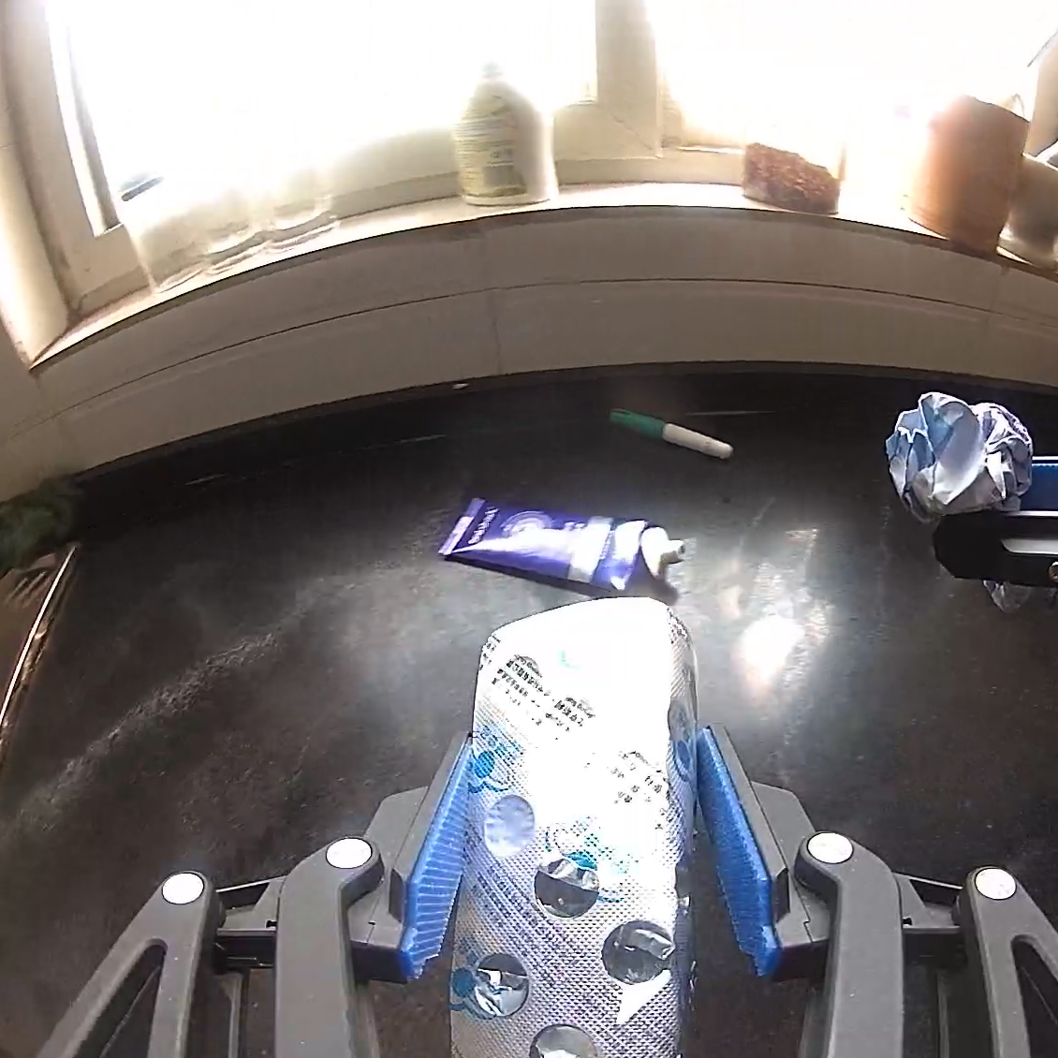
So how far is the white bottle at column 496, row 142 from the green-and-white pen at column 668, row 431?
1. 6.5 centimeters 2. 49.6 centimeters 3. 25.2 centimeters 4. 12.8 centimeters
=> 3
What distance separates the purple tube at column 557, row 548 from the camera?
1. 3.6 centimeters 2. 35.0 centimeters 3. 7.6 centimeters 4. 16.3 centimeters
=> 2
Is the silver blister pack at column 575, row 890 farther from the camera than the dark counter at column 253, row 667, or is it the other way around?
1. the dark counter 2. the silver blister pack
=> 1
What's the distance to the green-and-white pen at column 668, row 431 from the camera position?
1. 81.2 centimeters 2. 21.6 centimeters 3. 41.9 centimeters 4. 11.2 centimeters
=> 3
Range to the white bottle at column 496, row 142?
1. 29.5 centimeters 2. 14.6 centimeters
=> 1
